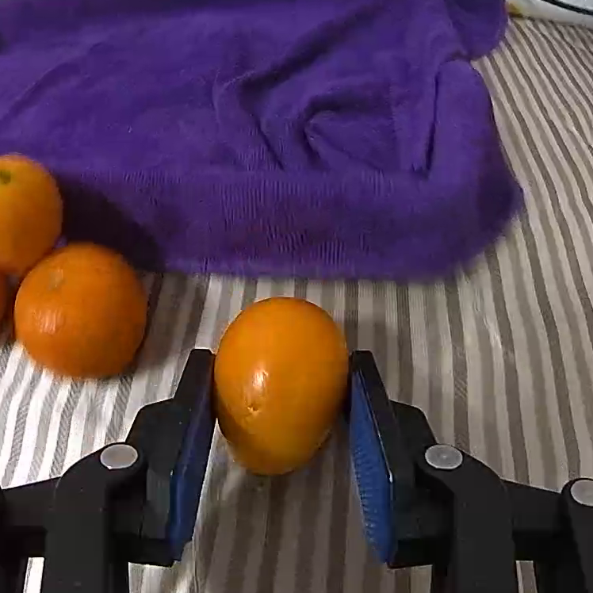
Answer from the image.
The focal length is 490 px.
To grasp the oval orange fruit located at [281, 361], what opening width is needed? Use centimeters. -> 2.9
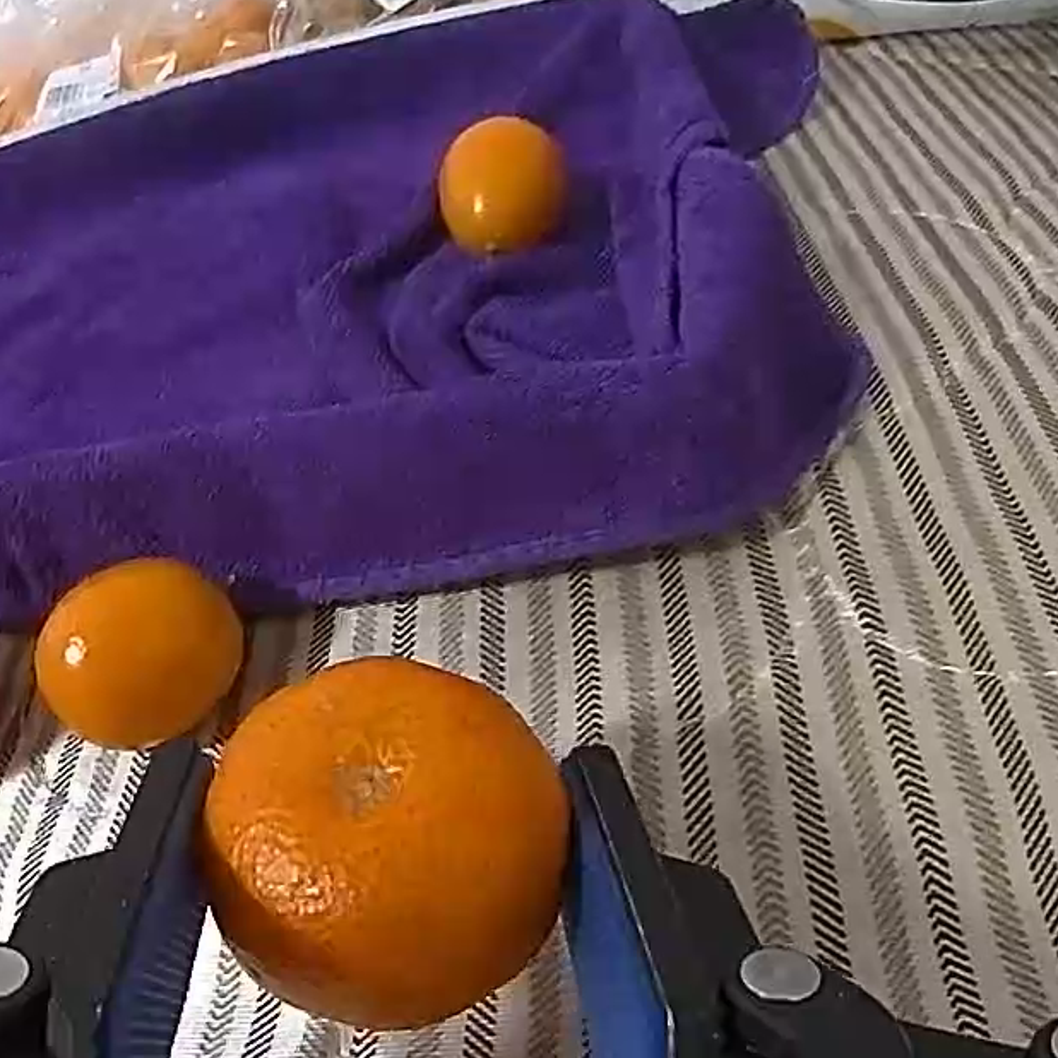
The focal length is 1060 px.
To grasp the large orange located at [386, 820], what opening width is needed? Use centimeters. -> 3.7
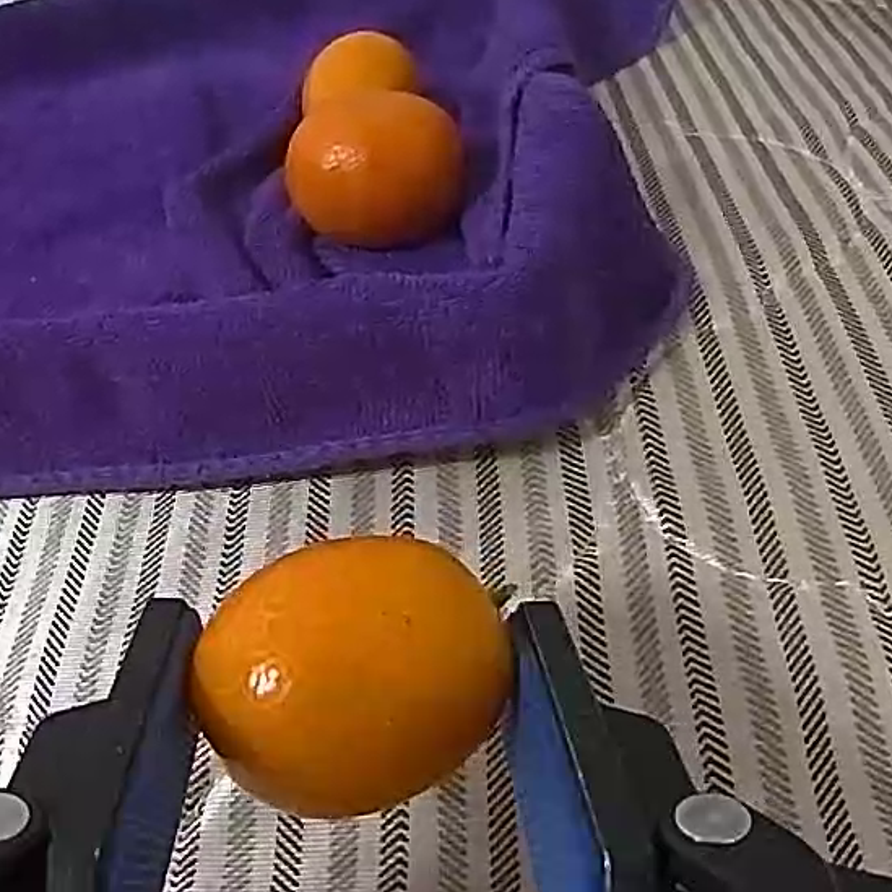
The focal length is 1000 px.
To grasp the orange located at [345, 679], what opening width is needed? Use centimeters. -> 3.4
